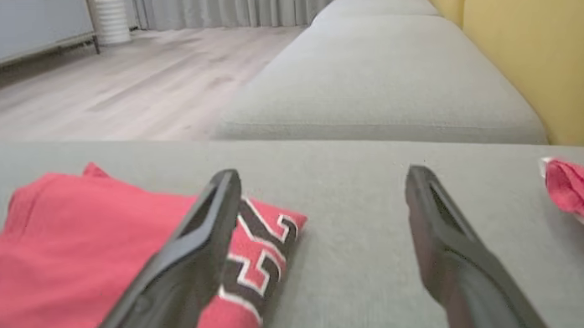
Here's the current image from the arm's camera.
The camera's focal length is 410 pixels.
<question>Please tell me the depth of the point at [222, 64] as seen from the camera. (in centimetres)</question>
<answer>247.9 cm</answer>
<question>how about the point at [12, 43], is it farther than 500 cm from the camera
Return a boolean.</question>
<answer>false</answer>
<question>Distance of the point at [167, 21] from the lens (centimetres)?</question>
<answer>390.3 cm</answer>
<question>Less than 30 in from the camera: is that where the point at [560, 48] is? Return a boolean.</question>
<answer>true</answer>
